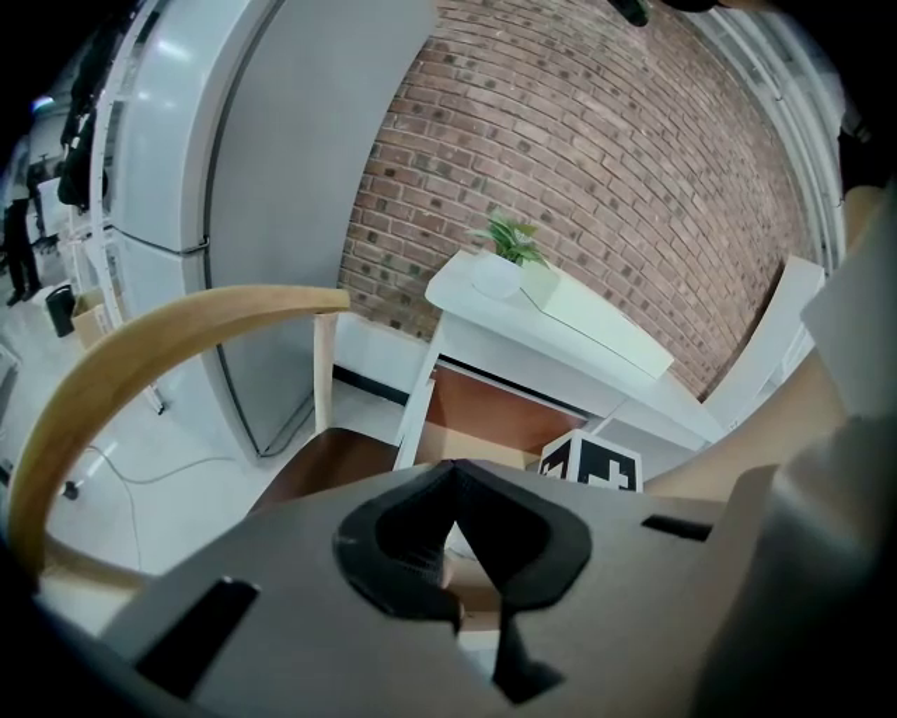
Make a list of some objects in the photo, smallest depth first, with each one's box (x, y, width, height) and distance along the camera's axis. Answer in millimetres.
- black white marker cube: [540, 429, 103, 63], 126 mm
- green potted plant: [470, 212, 77, 87], 206 mm
- cardboard box: [521, 262, 152, 117], 276 mm

